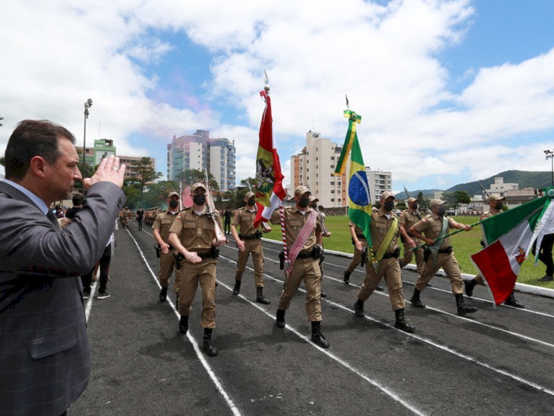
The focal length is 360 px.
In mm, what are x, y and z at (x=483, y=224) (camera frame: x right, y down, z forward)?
(3907, 306, 6785)

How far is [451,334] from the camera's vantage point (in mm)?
5592

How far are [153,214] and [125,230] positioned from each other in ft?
17.5

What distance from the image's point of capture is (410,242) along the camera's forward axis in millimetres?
8025

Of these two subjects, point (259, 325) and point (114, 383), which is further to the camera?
point (259, 325)

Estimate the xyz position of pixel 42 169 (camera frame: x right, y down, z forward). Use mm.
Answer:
(-966, -159, 1454)

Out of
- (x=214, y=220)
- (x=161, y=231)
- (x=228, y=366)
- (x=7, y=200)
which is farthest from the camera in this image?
(x=161, y=231)

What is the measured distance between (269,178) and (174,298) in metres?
3.64

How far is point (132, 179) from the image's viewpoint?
66744 mm

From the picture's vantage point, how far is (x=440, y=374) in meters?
4.20

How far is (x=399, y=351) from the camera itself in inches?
193

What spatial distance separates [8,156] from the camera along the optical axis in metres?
1.42

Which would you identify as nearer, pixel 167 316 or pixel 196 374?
pixel 196 374

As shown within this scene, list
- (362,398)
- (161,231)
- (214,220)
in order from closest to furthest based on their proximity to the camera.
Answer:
(362,398)
(214,220)
(161,231)

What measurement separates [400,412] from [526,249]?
4.45 metres

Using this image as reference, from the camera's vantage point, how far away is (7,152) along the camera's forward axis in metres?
1.40

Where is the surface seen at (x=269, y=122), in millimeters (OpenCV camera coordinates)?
(-135, -1616, 6752)

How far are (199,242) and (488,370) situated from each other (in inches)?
164

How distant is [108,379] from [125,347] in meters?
1.03

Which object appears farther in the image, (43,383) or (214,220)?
(214,220)

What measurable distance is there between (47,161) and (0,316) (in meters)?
0.62

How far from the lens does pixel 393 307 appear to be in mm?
5961

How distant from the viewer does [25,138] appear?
4.70 feet
